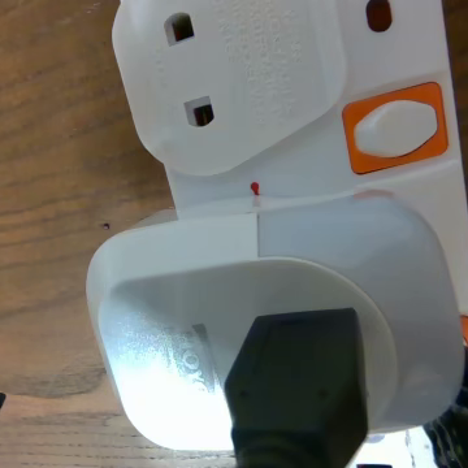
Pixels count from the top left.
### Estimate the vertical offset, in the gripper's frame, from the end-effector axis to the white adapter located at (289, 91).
Move the gripper 61 mm up.

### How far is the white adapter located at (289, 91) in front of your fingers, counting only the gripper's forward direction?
I'd say 21 mm.

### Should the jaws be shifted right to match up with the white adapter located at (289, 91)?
Yes.

